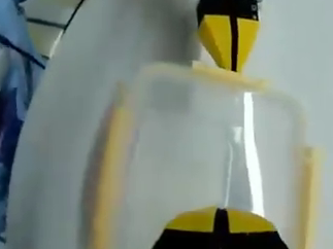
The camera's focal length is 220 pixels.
What's the depth to point (230, 158)? No need to be exact. Tell me briefly.
The distance from the camera to point (230, 158) is 211 millimetres.
Along the viewing direction, how far away is point (192, 34)? No need to be exact. Tell me briefly.
In camera coordinates, point (192, 34) has a depth of 252 millimetres.
depth from camera for point (276, 105)
No need to be exact. Tell me briefly.
The picture puts point (276, 105) at a depth of 234 millimetres.
Which is more close to camera, point (58, 201) or point (303, 9)? Answer in a sentence.
Of point (58, 201) and point (303, 9), nearest the camera position is point (58, 201).
the depth at point (71, 53)? No need to be exact. Tell me briefly.
Measured from the camera, point (71, 53) is 231 millimetres away.
Tell me the distance between point (303, 9) and point (192, 34). No need to be exact. Tell me briefly.
The 3D distance between point (303, 9) and point (192, 34) comes to 243 millimetres.
